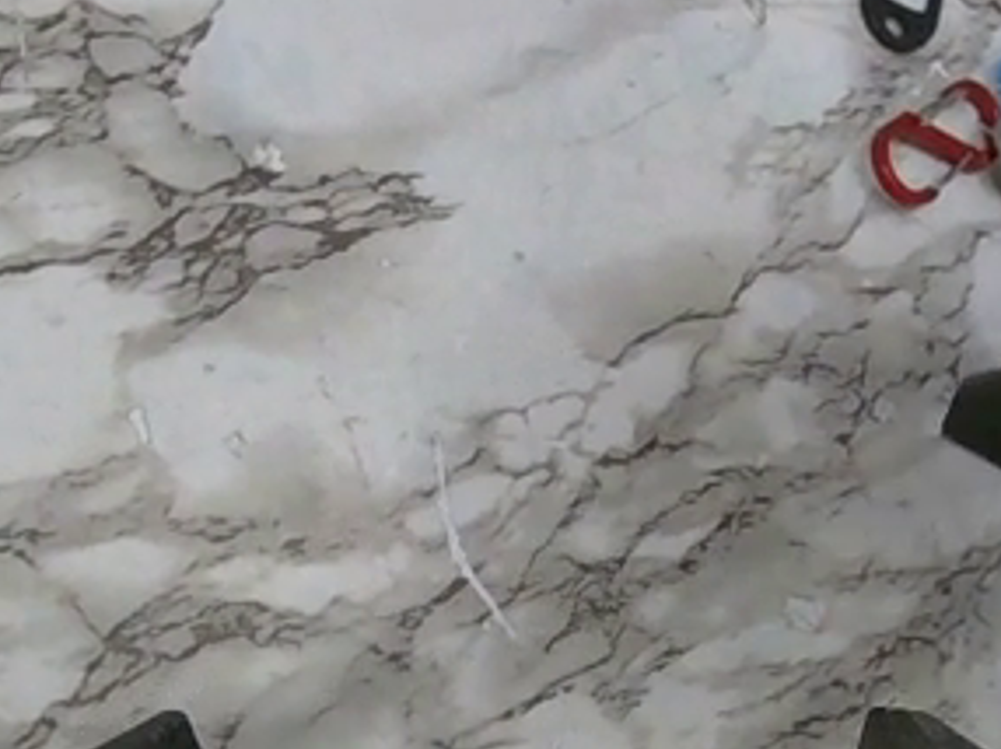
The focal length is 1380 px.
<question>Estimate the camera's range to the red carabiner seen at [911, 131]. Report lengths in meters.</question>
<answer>roughly 0.343 meters</answer>
